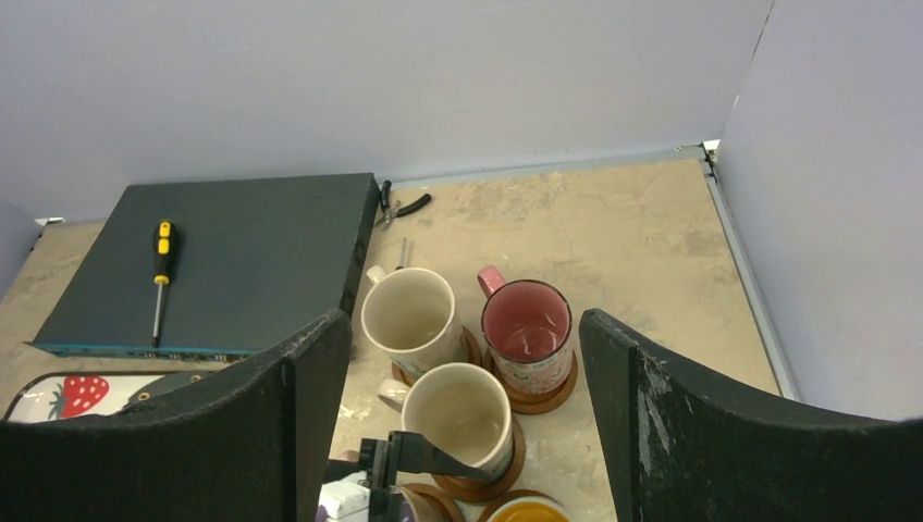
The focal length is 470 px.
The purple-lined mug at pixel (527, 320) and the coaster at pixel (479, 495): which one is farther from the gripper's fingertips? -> coaster
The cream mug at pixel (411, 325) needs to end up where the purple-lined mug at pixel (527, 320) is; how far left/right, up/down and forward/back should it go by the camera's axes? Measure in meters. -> 0.124 to the right, then 0.010 up, then 0.034 back
